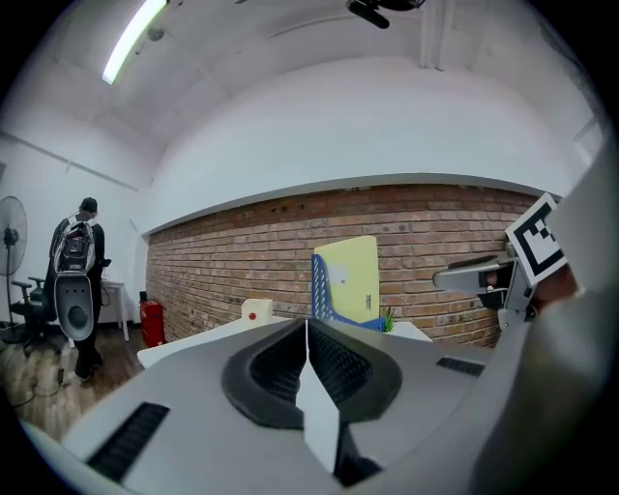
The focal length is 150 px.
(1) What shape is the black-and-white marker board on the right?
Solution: Square
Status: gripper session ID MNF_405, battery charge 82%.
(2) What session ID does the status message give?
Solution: The session ID is MNF_405.
(3) Range to the spot near (348, 280)?
Solution: Approx. 39.3 centimetres
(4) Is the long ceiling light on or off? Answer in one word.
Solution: On
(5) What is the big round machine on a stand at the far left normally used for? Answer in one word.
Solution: Cooling
